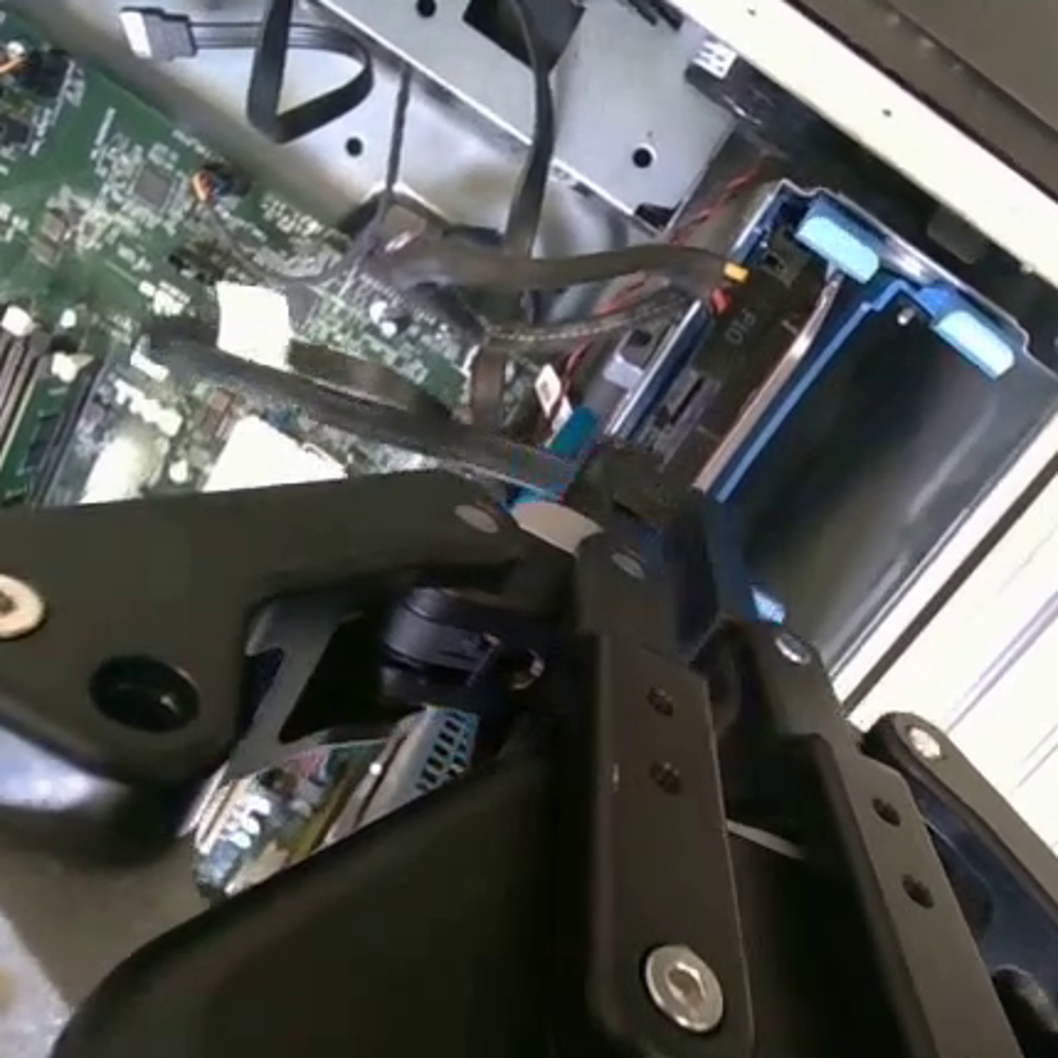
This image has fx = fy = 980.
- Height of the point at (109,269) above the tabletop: 0 mm.
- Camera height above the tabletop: 343 mm.
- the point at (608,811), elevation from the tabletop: 279 mm.
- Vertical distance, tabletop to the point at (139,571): 271 mm.
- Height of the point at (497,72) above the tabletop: 87 mm.
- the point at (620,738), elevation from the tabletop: 269 mm.
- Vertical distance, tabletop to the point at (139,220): 0 mm.
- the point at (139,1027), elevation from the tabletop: 302 mm.
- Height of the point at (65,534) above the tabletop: 271 mm.
